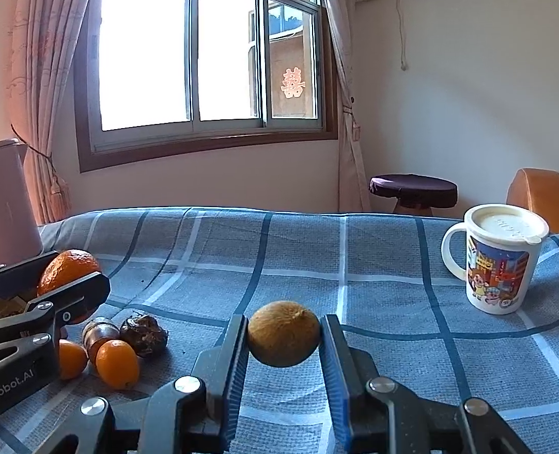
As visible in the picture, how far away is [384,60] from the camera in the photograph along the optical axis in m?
2.212

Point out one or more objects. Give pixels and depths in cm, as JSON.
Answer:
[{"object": "cartoon mug", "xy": [497, 259], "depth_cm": 25.4}, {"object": "small brown fruit", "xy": [284, 333], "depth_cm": 10.6}]

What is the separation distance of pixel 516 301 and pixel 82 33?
1524mm

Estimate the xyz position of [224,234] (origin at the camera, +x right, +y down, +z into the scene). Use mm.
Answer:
(-75, 10, 435)

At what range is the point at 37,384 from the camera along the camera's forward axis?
85 mm

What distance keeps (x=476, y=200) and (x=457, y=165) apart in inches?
11.60

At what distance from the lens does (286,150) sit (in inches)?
78.03

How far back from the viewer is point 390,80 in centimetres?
224.5

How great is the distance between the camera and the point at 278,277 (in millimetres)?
377

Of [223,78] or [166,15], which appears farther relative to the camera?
[223,78]

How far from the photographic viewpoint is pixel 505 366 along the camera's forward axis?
0.657 ft

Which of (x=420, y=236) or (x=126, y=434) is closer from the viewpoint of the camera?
(x=126, y=434)

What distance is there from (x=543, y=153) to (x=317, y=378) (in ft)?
7.801

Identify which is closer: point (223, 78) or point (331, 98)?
point (223, 78)

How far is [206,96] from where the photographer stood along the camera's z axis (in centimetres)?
159.6

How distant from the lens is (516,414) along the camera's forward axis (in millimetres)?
151

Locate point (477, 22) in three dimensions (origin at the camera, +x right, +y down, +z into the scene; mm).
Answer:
(1435, -1515, 1619)

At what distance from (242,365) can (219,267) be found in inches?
12.28
